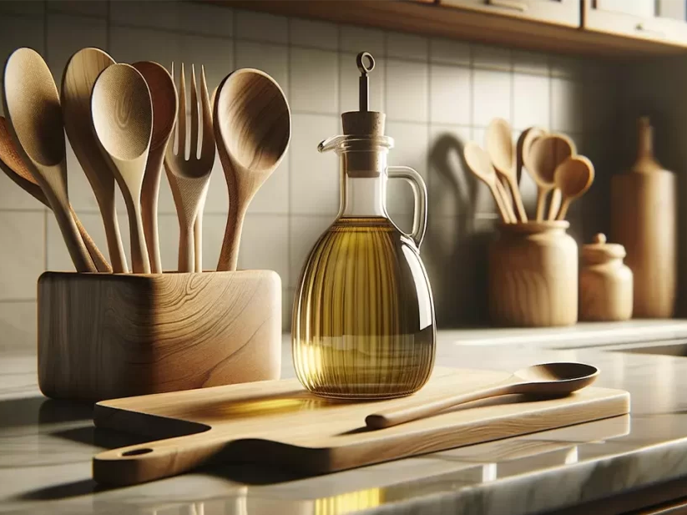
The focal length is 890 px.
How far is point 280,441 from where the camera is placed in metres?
0.58

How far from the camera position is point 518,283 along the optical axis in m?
1.81

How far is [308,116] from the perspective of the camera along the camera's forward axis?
5.58 ft

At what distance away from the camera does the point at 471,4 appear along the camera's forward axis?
161 centimetres

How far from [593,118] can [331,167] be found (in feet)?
2.61

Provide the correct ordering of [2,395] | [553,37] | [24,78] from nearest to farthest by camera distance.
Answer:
[24,78]
[2,395]
[553,37]

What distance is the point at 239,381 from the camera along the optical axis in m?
0.85

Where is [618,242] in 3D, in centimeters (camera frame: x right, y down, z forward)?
(64, -4, 207)

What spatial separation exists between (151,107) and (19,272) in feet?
2.38

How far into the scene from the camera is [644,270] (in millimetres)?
2039

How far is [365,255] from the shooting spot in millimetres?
729

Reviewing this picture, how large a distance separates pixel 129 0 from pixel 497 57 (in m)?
0.86

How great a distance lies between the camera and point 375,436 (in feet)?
1.98

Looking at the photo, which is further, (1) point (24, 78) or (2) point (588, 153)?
(2) point (588, 153)

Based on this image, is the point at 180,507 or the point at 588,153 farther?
the point at 588,153

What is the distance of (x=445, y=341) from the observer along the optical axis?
59.7 inches

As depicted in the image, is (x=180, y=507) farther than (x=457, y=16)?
No

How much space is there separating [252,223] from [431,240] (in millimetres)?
422

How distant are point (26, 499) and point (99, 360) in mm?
280

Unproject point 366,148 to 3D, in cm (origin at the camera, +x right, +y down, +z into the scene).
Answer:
(2, -9, 77)

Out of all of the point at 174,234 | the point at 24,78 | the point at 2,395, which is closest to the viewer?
the point at 24,78

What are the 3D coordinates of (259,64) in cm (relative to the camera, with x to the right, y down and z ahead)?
(-15, -35, 164)

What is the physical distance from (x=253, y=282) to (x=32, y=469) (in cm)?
30
